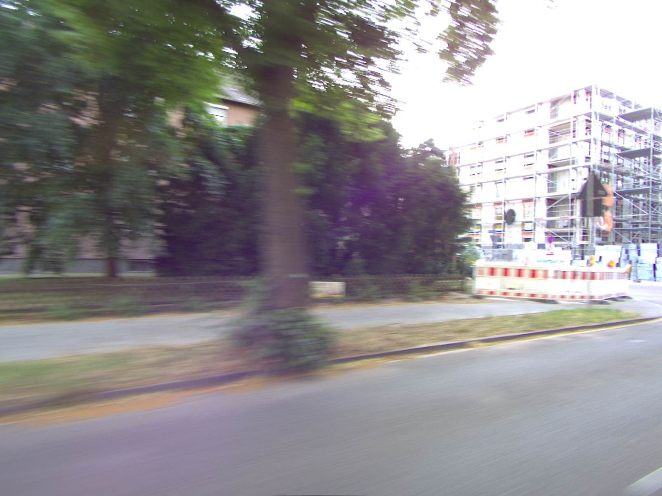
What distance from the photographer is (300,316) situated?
5.62 meters

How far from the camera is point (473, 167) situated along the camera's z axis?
142 feet

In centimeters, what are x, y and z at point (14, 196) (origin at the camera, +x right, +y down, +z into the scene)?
(-817, -129, 1029)

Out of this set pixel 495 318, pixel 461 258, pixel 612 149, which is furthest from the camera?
pixel 612 149

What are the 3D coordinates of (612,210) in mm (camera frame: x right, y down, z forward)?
(25495, -3303, 37659)

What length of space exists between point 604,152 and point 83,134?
40881 mm

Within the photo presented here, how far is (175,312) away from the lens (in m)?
8.08

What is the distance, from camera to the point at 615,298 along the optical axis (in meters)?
14.0

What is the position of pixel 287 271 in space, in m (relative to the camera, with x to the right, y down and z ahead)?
(-0.61, 0.31, 5.64)

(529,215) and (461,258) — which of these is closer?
(461,258)

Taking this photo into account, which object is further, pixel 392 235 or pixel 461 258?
pixel 461 258

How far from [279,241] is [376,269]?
26.4 feet

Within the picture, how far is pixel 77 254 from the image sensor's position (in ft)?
31.1

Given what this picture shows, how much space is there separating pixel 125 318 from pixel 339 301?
5165 mm

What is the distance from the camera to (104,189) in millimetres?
11058

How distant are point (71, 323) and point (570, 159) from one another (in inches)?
1565

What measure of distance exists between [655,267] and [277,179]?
3467 cm

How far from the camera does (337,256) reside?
41.3 ft

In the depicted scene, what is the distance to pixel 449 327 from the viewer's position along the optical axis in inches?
299

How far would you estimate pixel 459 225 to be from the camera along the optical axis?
14.3m

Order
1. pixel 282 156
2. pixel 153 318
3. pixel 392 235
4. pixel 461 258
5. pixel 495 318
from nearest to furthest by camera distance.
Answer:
1. pixel 282 156
2. pixel 153 318
3. pixel 495 318
4. pixel 392 235
5. pixel 461 258

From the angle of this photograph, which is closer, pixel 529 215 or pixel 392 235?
pixel 392 235

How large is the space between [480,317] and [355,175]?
5.95m
